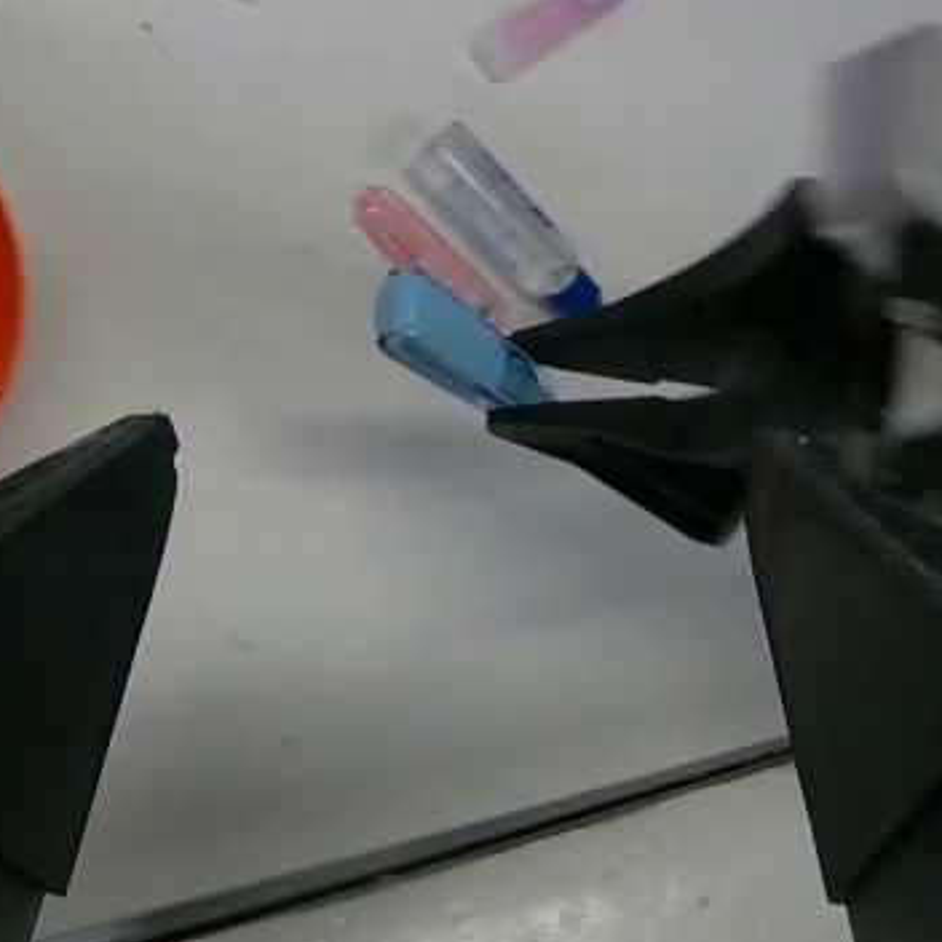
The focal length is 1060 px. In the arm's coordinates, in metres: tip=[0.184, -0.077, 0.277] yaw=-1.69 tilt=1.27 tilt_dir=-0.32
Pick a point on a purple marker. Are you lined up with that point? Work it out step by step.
Purple marker: pixel (563, 12)
Where the gripper would land if it went straight down: (65, 584)
Gap right in the image ~ 0.206 m
Gap up in the image ~ 0.304 m
Image right, in the arm's axes = (cos(yaw), sin(yaw)) = (cos(-1.69), sin(-1.69)) = (-0.119, -0.993)
Image up, in the arm's axes = (-sin(yaw), cos(yaw)) = (0.993, -0.119)
Move = gap right * image right + gap up * image up = 0.206 * (-0.119, -0.993) + 0.304 * (0.993, -0.119) = (0.277, -0.241) m
Goal = tip + move = (0.184, -0.077) + (0.277, -0.241) = (0.461, -0.318) m
Distance to move = sqrt(0.277**2 + (-0.241)**2) = 0.367 m
Lined up (within 0.02 m)? 0.367 >= 0.02, so no
